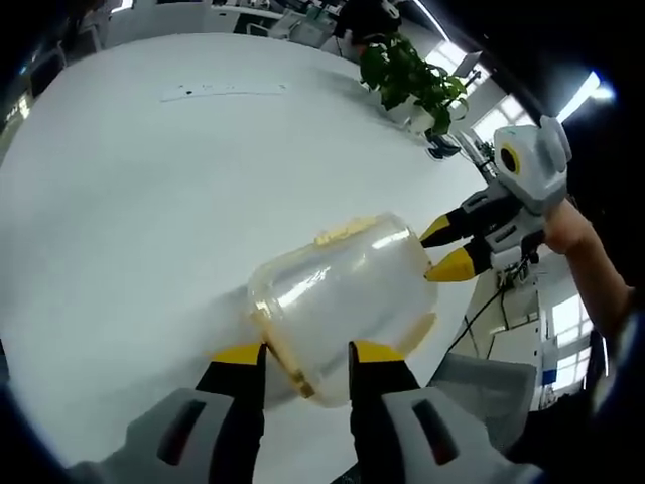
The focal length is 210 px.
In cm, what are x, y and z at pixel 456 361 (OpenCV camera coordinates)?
(22.6, 19.2, 25.2)

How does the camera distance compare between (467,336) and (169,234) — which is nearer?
(169,234)

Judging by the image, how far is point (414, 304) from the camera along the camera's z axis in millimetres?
169

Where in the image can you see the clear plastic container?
(343, 292)

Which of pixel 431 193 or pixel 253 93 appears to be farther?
pixel 431 193

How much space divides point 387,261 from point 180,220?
0.634ft

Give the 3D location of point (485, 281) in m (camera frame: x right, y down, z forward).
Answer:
(2.368, 0.546, 2.276)

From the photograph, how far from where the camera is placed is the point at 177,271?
0.517 feet

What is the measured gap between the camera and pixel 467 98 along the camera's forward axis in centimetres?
321.5

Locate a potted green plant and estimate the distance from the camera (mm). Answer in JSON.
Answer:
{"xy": [407, 75], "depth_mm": 396}

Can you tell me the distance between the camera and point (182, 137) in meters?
0.212

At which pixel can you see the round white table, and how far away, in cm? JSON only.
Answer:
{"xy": [151, 202], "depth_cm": 16.6}

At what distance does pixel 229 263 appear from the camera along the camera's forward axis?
7.26 inches

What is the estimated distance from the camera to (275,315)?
110 mm

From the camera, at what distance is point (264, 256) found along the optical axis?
0.669 feet

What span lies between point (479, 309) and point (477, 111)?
449.1cm

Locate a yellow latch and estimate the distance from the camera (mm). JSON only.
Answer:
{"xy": [298, 378], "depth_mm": 106}

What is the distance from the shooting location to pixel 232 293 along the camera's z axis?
174 mm

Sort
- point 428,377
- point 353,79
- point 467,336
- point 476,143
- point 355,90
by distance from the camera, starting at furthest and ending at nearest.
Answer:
point 476,143 > point 467,336 > point 353,79 > point 355,90 > point 428,377

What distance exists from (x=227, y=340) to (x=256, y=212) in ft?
0.432

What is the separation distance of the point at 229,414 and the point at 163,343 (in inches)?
5.02
